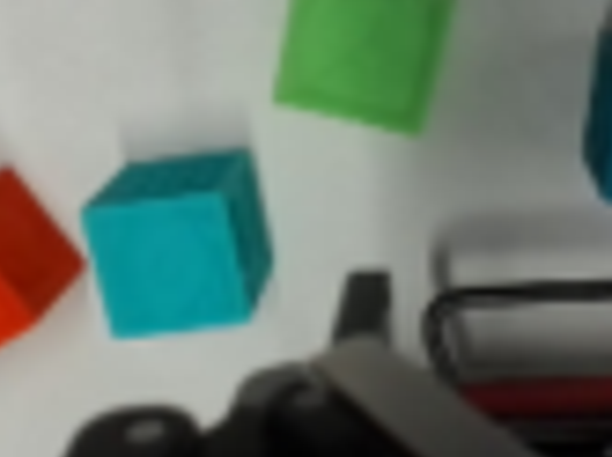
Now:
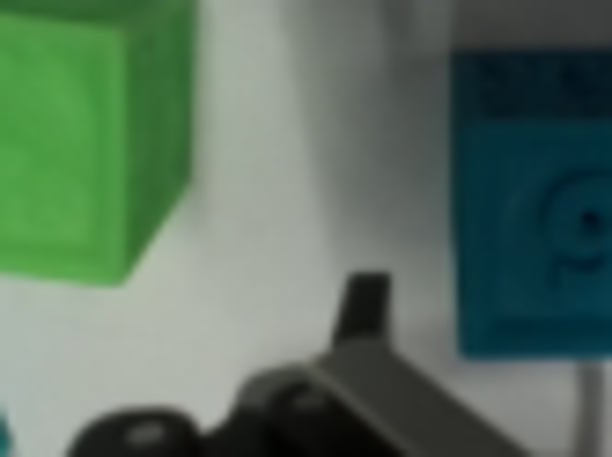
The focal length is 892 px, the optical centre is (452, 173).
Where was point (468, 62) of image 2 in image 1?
[611, 39]
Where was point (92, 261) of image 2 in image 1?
[404, 120]
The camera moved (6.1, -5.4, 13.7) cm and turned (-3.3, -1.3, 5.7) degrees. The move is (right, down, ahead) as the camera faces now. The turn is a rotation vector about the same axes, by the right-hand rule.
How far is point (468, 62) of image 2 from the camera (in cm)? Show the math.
Same point in image 1: (611, 39)
Lens distortion: small
Corrected for the turn = (611, 39) rotated by (3.3, 1.3, -5.7) degrees = (617, -31)
Disparity in x = 617 - 468 = 149 px
Pixels from centre = 617 - 452 = 165 px
Depth = (focal length × move right - pixels from centre × move ahead) / disparity = (892 × 6.1 - 165 × 13.7) / 149 = (5441.2 - 2260.5) / 149 = 3180.7 / 149 = 21.3 cm
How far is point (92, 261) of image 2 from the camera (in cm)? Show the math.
Same point in image 1: (404, 120)
Lens distortion: small
Corrected for the turn = (404, 120) rotated by (3.3, 1.3, -5.7) degrees = (416, 72)
Disparity in x = 416 - 92 = 324 px
Pixels from centre = 416 - 452 = -36 px
Depth = (focal length × move right - pixels from centre × move ahead) / disparity = (892 × 6.1 - (-36) × 13.7) / 324 = (5441.2 - (-493.2)) / 324 = 5934.4 / 324 = 18.3 cm
